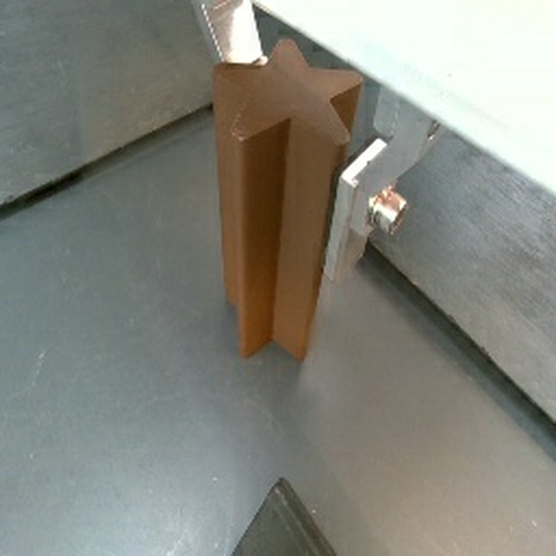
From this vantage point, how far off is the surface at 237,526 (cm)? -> about 14.1 cm
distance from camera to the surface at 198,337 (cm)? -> about 18.2 cm
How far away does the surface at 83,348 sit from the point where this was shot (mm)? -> about 174 mm
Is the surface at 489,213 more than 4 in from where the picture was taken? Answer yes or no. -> yes
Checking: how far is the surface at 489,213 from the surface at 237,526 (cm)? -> about 17.2 cm
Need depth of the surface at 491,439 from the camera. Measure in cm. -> about 16.6 cm
